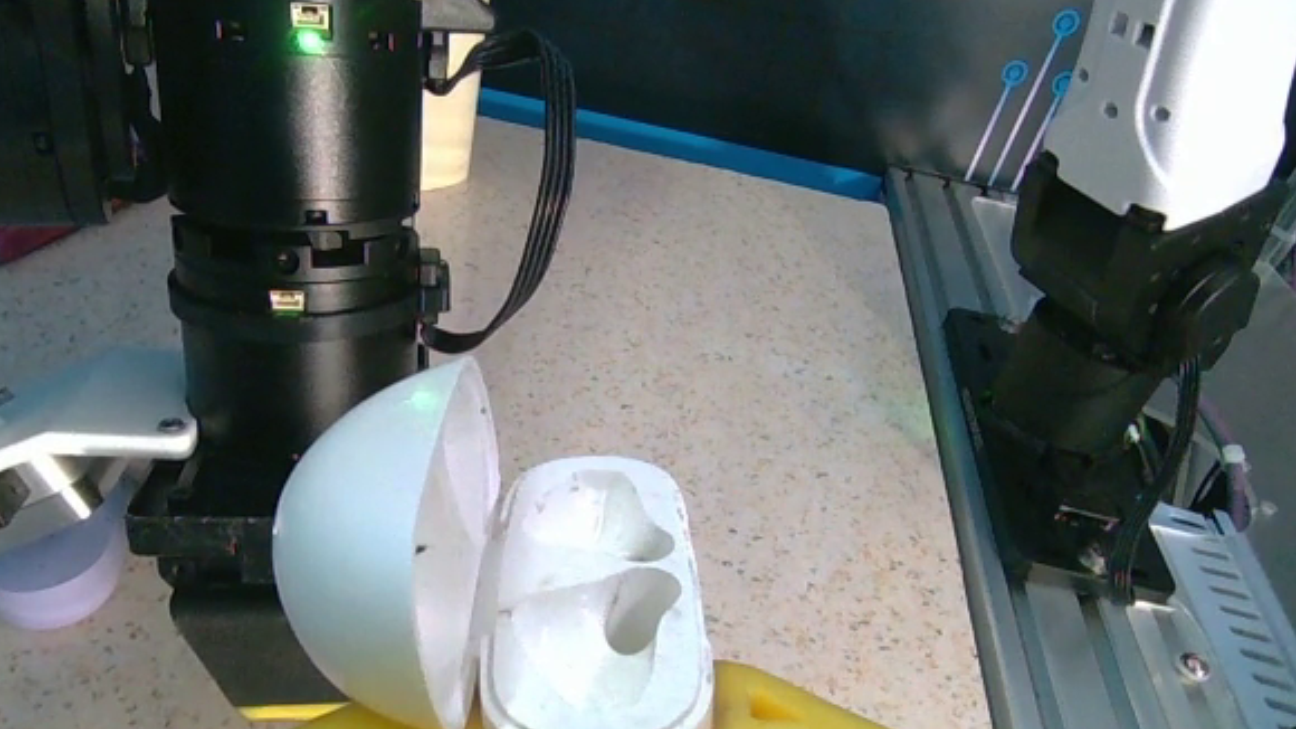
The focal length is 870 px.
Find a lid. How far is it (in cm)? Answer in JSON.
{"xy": [389, 499], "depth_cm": 6.7}
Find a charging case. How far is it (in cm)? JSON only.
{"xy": [434, 591], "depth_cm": 6.8}
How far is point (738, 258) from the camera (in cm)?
52.8
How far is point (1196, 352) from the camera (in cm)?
34.1
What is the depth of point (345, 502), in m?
0.07
